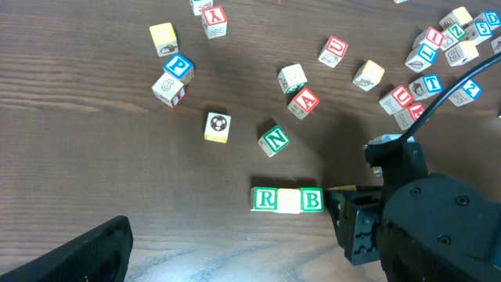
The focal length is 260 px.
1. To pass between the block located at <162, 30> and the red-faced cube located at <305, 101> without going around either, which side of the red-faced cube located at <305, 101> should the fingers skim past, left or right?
Left.
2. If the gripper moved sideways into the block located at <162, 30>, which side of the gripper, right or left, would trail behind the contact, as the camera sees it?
Right.
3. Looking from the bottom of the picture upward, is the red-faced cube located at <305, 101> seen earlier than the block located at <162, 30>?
Yes.
